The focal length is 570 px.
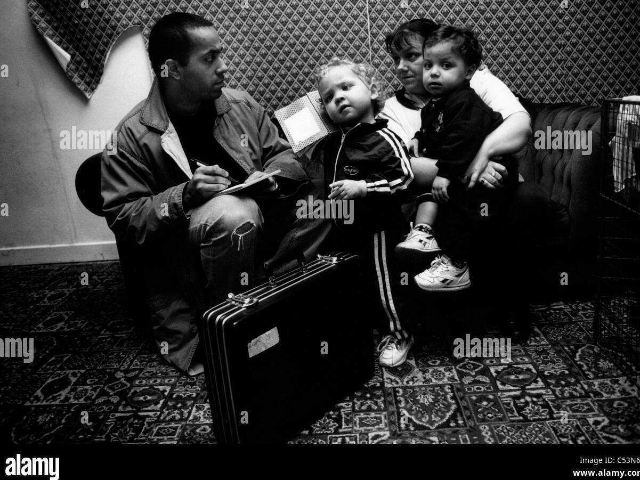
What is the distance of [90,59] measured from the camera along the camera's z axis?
3006mm

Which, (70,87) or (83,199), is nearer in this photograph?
(83,199)

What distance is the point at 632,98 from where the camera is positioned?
2220 mm

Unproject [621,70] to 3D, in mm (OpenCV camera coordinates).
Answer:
(1503, -846, 2809)

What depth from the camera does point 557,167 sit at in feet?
7.95

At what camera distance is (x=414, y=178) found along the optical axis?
2120 millimetres

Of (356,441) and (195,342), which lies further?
(195,342)

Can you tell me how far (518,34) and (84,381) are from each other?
2506mm

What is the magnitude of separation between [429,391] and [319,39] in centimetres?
183

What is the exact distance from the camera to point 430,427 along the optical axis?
1671 mm

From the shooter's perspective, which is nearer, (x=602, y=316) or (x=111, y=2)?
(x=602, y=316)

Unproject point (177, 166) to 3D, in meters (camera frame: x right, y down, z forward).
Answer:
(-0.53, -0.27, 2.12)

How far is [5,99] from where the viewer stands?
3.17 meters

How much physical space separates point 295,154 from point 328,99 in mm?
279

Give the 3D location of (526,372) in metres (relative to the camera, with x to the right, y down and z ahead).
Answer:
(0.70, 0.45, 1.91)

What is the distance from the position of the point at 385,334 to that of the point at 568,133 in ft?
3.76

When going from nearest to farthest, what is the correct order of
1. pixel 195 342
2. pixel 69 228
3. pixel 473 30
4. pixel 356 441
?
pixel 356 441 < pixel 195 342 < pixel 473 30 < pixel 69 228

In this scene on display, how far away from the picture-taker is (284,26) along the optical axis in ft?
9.30

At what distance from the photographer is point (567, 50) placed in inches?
110

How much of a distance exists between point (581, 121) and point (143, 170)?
1762mm

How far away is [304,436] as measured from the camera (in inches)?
65.9

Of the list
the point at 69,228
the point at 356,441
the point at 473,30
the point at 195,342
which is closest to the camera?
the point at 356,441

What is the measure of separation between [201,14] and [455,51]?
1.45m
